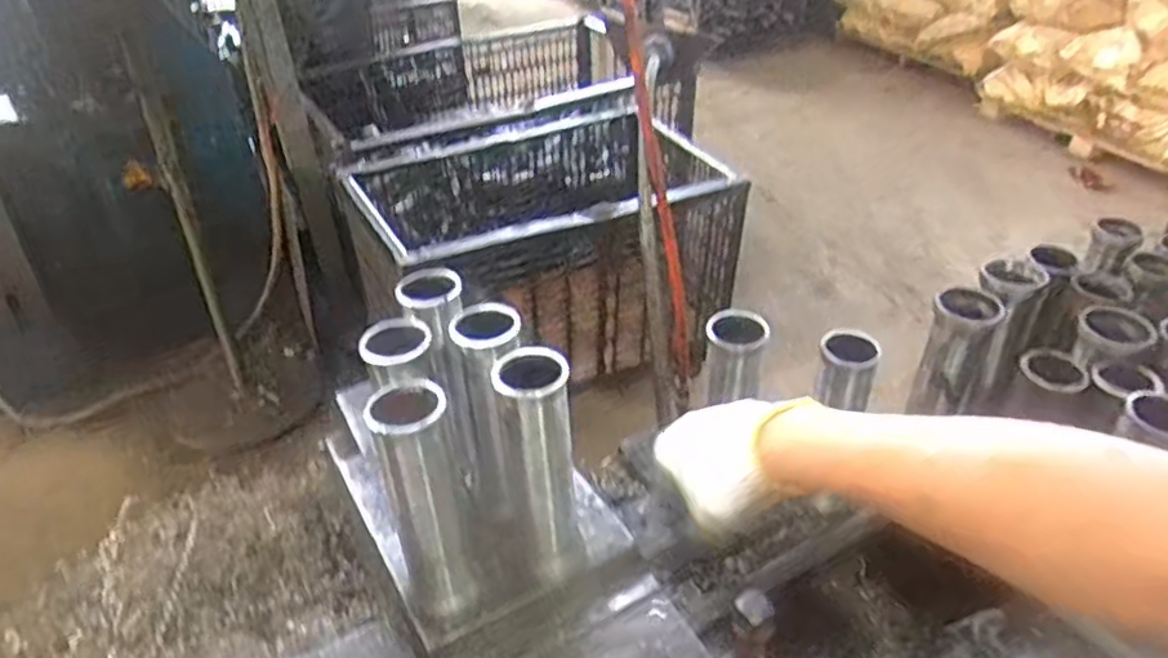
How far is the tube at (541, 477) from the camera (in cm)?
59.4
